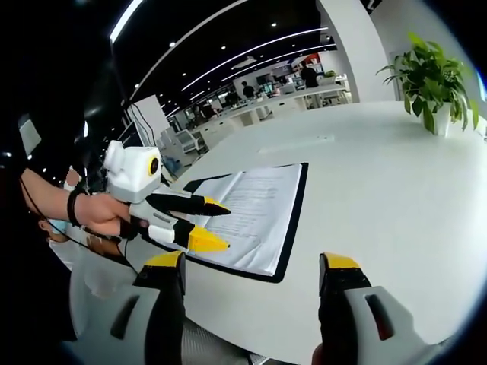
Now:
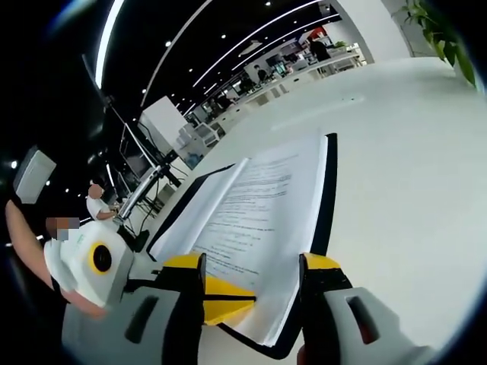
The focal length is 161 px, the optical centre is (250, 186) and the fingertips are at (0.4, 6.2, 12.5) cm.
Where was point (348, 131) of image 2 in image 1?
[319, 164]
